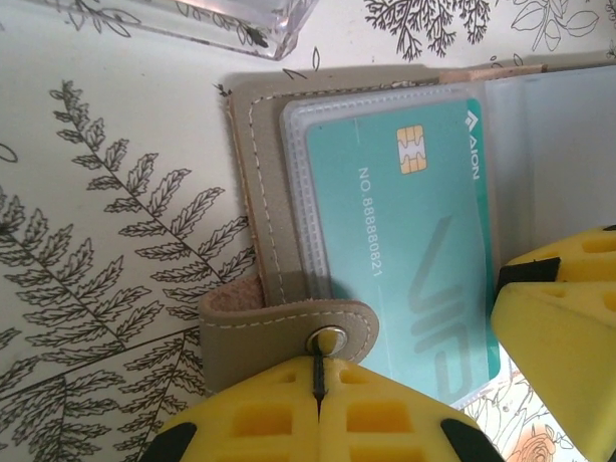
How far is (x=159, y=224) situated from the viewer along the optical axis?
79mm

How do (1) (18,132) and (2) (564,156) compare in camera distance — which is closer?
(1) (18,132)

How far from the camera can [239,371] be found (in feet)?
0.27

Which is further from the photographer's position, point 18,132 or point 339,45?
point 339,45

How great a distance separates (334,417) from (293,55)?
7.5cm

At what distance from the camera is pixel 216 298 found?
0.276 ft

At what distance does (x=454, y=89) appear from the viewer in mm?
102

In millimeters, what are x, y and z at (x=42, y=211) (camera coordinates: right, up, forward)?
(-47, 3, 70)

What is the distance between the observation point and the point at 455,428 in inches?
2.33

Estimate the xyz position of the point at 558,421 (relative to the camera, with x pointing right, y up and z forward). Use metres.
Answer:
(0.060, -0.046, 0.092)

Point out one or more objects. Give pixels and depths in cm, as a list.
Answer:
- worktop [106, 144]: 7.3 cm
- card holder [259, 194]: 8.7 cm

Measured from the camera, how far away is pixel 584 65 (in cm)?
14.2

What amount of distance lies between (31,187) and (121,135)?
18 mm

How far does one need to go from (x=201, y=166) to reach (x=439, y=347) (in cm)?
8.0

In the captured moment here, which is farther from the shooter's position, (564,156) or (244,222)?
(564,156)

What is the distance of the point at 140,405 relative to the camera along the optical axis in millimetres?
81

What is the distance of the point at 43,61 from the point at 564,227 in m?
0.16

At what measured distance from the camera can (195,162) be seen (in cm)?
8.1
